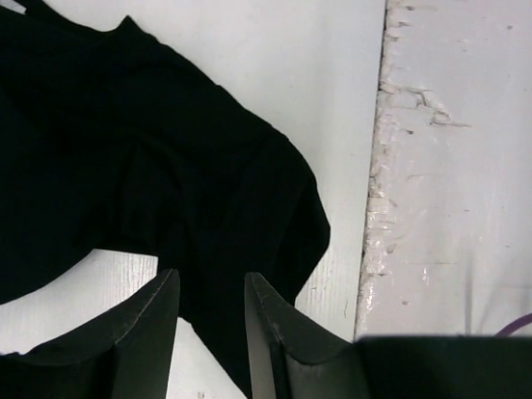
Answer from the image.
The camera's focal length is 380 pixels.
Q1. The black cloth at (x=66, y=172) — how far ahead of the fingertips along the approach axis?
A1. 16 centimeters

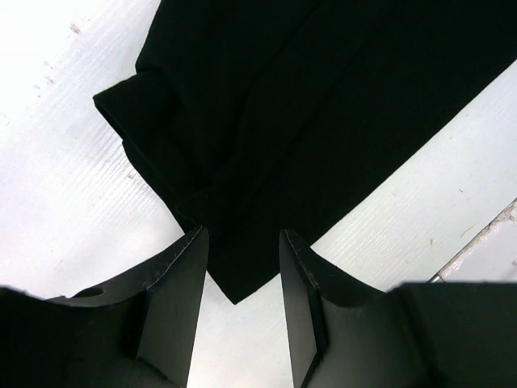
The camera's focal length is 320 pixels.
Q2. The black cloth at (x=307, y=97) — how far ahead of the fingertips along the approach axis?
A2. 11 centimeters

